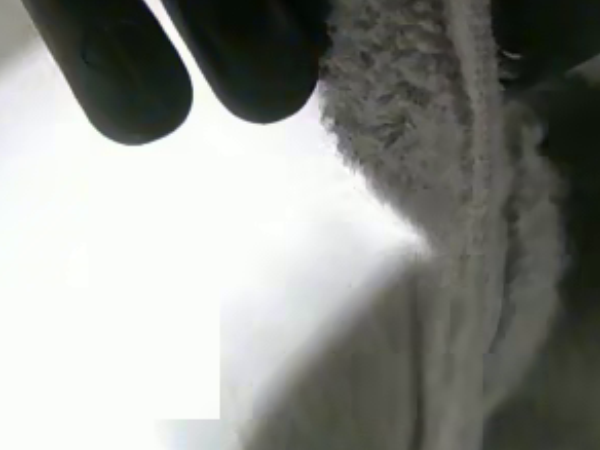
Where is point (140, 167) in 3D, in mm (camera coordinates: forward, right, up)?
(522, -101, 38)

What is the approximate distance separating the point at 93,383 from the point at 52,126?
0.785 ft

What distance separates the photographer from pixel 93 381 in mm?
426

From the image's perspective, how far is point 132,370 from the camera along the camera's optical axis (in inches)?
16.66

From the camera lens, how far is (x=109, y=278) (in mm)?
466

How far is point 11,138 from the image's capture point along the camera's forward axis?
60.9 cm

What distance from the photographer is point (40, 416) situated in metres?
0.423

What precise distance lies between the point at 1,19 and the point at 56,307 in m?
0.340

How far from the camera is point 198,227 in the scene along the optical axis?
0.473 meters

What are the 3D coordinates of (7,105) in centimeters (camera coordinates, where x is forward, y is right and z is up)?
(65.3, -23.4, 9.6)

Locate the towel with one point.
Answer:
(444, 103)

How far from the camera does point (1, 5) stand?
0.689m

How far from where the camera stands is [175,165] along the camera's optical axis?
1.684ft
